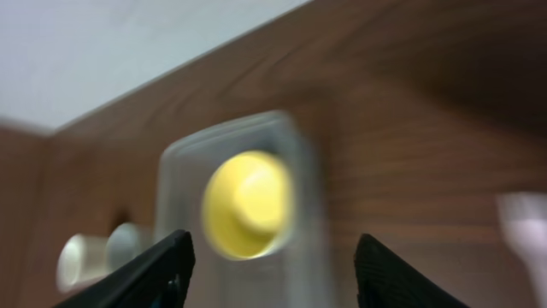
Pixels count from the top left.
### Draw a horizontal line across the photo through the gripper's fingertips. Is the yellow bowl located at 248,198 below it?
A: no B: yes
A

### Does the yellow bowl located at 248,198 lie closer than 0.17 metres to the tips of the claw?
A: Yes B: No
B

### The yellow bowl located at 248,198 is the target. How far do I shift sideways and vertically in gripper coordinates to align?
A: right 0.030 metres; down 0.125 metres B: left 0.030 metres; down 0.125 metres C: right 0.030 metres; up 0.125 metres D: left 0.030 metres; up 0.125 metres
B

